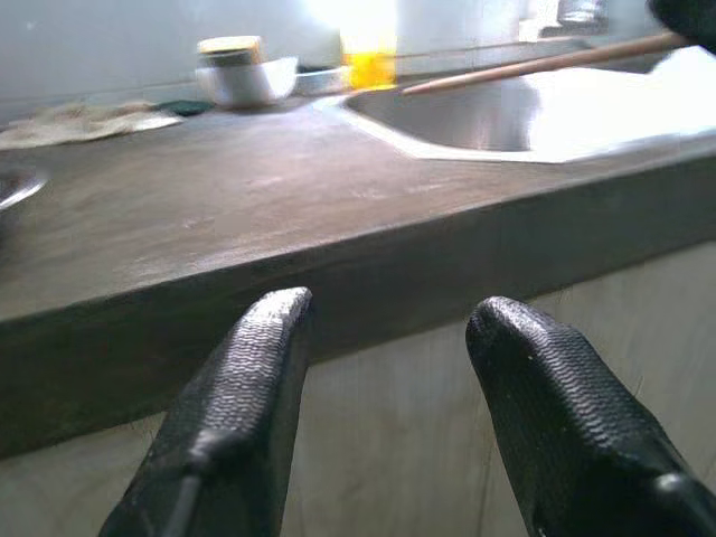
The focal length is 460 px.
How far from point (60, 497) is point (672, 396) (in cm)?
55.1

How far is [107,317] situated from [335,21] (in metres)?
0.628

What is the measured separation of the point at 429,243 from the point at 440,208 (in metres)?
0.025

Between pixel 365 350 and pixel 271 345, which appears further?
pixel 365 350

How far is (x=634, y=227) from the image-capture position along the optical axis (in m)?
0.299

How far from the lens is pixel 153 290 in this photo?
0.686 ft

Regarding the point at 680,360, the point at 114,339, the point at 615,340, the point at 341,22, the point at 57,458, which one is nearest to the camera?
the point at 114,339

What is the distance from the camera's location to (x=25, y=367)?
0.656 ft

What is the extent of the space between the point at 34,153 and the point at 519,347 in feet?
1.845

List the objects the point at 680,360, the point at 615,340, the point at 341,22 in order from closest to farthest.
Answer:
the point at 615,340
the point at 680,360
the point at 341,22

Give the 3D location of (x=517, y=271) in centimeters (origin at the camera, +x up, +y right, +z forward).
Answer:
(-0.2, 9.6, 27.9)

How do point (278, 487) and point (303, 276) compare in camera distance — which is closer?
point (278, 487)

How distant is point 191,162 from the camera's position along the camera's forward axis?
39.8 centimetres

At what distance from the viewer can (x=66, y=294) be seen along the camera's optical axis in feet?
0.688

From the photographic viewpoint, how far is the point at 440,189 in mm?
287

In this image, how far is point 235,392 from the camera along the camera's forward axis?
62 mm

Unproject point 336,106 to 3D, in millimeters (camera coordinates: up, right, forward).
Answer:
(204, -32, 574)

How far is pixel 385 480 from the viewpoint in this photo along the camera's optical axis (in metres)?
0.373

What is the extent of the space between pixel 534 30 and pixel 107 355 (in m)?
0.769

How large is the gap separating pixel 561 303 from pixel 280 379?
31.8 cm

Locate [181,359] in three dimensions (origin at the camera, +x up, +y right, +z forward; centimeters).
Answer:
(-4.5, -8.9, 22.4)

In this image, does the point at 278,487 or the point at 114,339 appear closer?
the point at 278,487

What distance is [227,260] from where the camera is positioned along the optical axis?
22.5 centimetres
